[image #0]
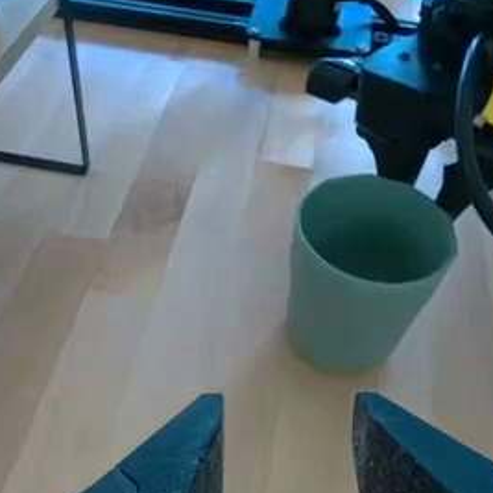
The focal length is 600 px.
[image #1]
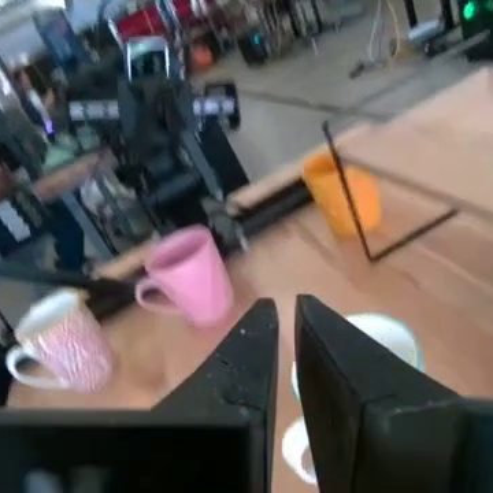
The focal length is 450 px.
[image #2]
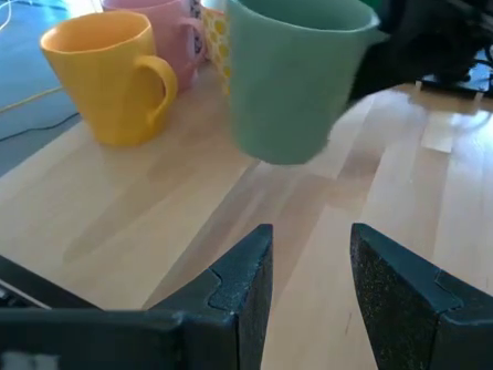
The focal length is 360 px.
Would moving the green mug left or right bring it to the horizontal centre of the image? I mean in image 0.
Left
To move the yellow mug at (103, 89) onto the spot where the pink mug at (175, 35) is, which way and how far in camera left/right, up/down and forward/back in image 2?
0.040 m right; 0.070 m up; 0.067 m forward
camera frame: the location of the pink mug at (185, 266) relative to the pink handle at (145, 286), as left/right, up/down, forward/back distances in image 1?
0.053 m right; 0.027 m up; 0.038 m back
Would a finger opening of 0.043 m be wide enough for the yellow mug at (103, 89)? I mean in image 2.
No
